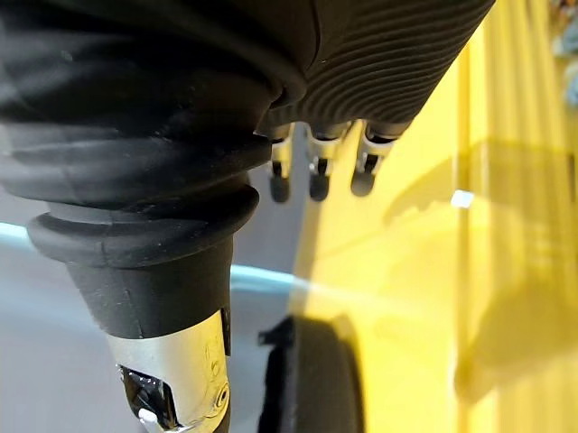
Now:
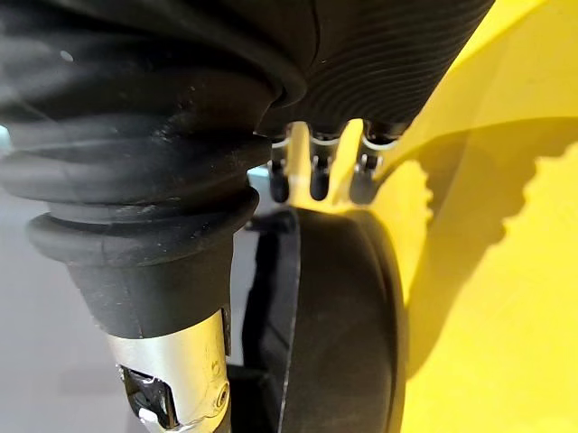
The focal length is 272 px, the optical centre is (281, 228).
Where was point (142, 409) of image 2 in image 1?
on the gripper
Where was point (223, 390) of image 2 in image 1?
on the gripper
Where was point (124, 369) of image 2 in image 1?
on the gripper
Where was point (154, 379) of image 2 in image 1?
moved
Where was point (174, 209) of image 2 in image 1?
on the gripper
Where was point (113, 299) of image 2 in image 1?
on the gripper
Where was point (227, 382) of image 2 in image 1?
on the gripper
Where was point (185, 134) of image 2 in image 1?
on the gripper
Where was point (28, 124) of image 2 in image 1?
on the gripper
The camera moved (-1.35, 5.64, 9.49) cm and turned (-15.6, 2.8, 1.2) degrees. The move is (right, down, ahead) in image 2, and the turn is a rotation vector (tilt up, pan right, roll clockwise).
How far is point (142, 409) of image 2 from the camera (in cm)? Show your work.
Match in image 1: it moves with the camera, so can't triangulate
Estimated depth: about 8.5 cm
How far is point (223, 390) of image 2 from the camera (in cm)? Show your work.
Match in image 1: it moves with the camera, so can't triangulate
Estimated depth: about 9.7 cm
